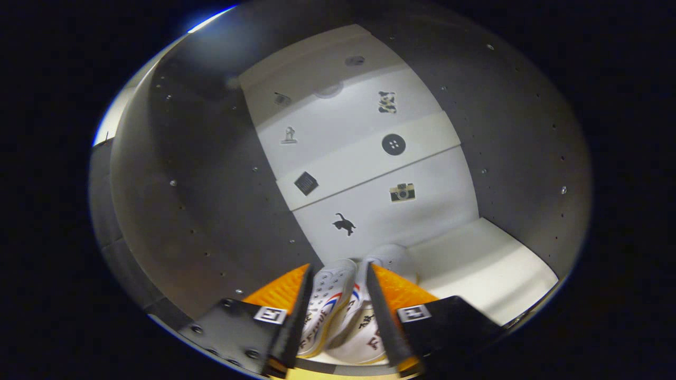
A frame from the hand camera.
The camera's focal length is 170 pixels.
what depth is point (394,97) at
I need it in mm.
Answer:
239
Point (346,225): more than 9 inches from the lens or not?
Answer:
yes
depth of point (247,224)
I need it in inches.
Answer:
8.3
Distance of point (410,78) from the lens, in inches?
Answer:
8.8
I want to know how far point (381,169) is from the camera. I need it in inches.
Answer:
10.7
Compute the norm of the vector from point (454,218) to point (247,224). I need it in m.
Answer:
0.337
